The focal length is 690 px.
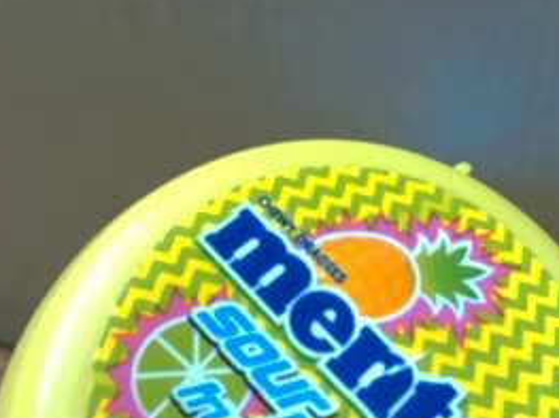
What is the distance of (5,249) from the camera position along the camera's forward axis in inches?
12.38

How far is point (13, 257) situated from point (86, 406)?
26.5 centimetres

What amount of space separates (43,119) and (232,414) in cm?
22.1

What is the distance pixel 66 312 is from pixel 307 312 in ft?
0.080

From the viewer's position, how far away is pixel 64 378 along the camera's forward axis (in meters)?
0.069

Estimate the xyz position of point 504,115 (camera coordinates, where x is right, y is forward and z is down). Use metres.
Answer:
(0.066, 0.196, -0.027)

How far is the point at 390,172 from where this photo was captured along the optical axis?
0.266ft

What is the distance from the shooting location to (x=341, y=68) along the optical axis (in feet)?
0.681

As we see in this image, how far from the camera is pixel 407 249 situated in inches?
2.99

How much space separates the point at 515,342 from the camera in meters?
0.071

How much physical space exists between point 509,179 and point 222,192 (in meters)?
0.148

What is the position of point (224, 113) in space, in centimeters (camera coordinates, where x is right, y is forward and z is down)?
(-1.8, 23.3, -3.2)

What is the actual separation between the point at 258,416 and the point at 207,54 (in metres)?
0.171

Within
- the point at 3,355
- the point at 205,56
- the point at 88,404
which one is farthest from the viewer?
the point at 3,355

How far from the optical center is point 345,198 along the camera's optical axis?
0.080 m

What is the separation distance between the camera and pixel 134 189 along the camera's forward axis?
0.268m

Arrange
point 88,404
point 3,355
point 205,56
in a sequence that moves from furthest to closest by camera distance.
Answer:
point 3,355 > point 205,56 > point 88,404

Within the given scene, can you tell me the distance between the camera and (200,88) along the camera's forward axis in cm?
23.1

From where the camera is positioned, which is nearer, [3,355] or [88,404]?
[88,404]

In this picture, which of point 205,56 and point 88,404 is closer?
point 88,404

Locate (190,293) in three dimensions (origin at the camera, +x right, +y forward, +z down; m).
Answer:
(-0.009, 0.074, 0.009)

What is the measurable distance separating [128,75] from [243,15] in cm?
5.2

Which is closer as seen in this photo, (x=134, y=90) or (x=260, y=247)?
(x=260, y=247)
